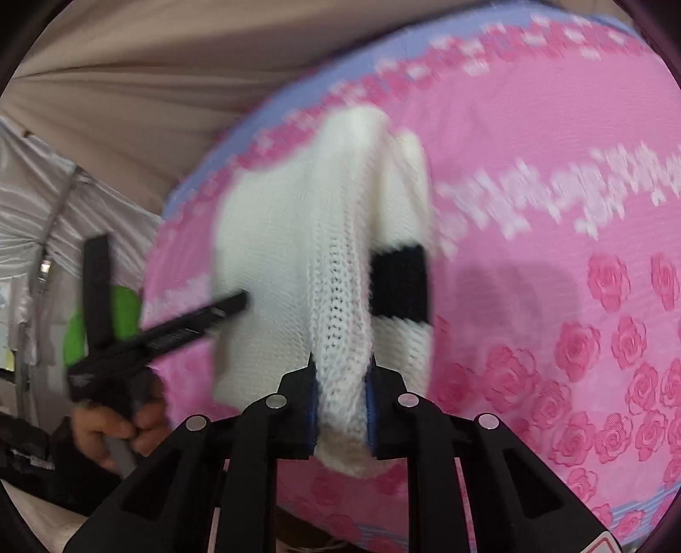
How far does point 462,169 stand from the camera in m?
0.20

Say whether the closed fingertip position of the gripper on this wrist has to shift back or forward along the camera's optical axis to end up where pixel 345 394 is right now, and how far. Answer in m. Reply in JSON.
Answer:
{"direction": "back", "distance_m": 0.030}

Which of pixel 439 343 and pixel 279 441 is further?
pixel 439 343

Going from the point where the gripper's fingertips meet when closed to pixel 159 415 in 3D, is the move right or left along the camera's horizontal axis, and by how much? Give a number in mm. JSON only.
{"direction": "left", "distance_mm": 154}

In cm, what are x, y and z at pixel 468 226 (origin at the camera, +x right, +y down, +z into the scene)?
(10.0, -4.9, 18.7)

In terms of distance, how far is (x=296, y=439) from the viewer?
0.07 meters

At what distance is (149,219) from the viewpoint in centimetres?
77.3

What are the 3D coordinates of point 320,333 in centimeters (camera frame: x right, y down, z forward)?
(-0.9, 2.0, 11.5)

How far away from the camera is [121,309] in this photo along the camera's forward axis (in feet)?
1.78

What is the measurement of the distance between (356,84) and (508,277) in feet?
1.29

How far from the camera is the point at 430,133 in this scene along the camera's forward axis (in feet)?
0.76

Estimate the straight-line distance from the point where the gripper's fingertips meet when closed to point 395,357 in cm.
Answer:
2.7

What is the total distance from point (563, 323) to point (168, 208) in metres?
1.14

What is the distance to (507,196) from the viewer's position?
6.66 inches

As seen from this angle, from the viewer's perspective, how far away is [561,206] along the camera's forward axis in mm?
139

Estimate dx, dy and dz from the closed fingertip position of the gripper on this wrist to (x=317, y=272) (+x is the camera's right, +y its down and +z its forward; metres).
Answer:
(-0.013, -0.044, 0.000)

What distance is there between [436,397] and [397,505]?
9.7cm

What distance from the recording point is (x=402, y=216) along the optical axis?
0.15 m

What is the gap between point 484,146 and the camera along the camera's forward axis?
0.628 feet

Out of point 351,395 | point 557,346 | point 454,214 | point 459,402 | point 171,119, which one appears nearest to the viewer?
point 351,395

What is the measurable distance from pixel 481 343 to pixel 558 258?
0.274 ft

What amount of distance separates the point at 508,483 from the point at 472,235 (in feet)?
0.58

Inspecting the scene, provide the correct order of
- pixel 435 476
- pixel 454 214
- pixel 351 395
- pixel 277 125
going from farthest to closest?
pixel 277 125 → pixel 454 214 → pixel 351 395 → pixel 435 476

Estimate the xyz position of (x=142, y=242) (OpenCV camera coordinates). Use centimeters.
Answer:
(-73.0, -17.0, 76.0)

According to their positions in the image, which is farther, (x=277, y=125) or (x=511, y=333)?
(x=277, y=125)

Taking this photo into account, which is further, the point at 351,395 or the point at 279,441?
the point at 351,395
